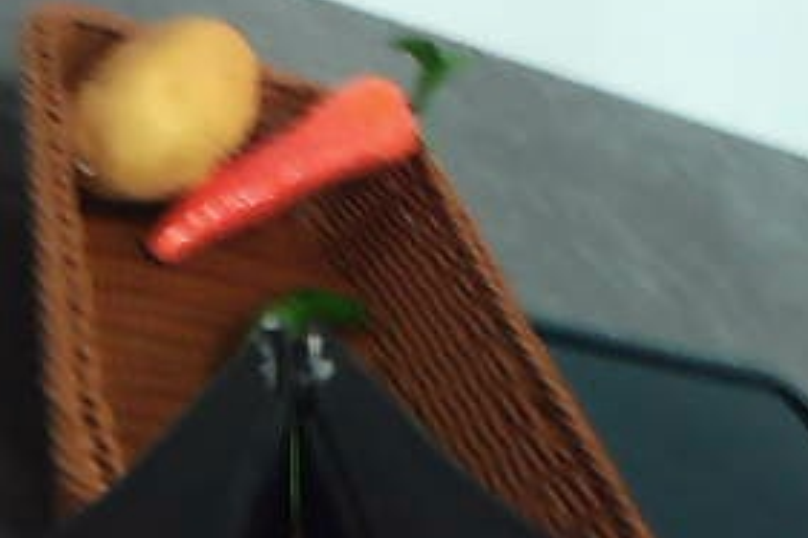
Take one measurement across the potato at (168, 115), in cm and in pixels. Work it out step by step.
True size ~ 6.1 cm
Edges: (127, 40), (202, 176)
Apparent size = sqrt((202 - 127)**2 + (176 - 40)**2) = 155 px
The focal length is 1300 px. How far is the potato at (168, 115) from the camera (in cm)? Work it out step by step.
Distance = focal length * true size / apparent size = 1300 * 6.1 / 155 = 51.2 cm
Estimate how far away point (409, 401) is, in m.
0.488
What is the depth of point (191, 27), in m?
0.515
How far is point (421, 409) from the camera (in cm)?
48.2
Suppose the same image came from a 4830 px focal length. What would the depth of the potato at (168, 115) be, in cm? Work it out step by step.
Distance = focal length * true size / apparent size = 4830 * 6.1 / 155 = 190.1 cm
